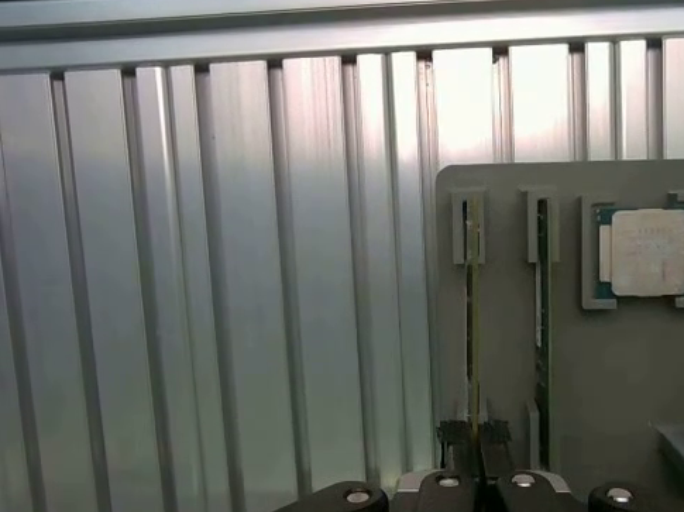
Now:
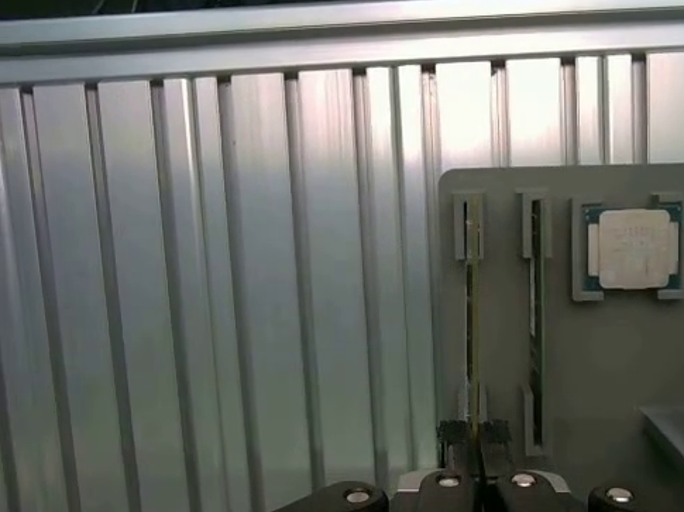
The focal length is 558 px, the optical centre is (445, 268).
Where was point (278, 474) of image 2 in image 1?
[262, 496]
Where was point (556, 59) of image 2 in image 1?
[564, 46]
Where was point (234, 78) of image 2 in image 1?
[213, 66]
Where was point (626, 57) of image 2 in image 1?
[641, 42]
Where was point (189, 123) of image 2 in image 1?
[164, 116]
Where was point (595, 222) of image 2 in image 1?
[607, 223]
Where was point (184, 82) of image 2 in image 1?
[158, 71]
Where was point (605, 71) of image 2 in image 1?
[618, 58]
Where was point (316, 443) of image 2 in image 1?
[303, 463]
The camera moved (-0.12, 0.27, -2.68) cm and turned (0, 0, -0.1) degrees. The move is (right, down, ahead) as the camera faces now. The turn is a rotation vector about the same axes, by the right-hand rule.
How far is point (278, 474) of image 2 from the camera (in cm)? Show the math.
Same point in image 1: (262, 496)
Lens distortion: small
Corrected for the turn = (262, 496) rotated by (0, 0, 0.1) degrees = (262, 496)
Disparity in y = 496 - 474 = 22 px
Pixels from centre = 496 - 268 = 228 px
Depth = (focal length × move down - pixels from centre × move ahead) / disparity = (558 × 0.27 - 228 × (-2.68)) / 22 = (150.66 - (-611.04)) / 22 = 761.7 / 22 = 34.6 cm
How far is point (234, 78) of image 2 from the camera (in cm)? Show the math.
Same point in image 1: (213, 66)
Lens distortion: small
Corrected for the turn = (213, 66) rotated by (0, 0, 0.1) degrees = (213, 66)
Disparity in x = 213 - 234 = -21 px
Pixels from centre = 213 - 445 = -232 px
Depth = (focal length × move right - pixels from centre × move ahead) / disparity = (558 × (-0.12) - (-232) × (-2.68)) / (-21) = (-66.96 - 621.76) / (-21) = -688.72 / (-21) = 32.8 cm
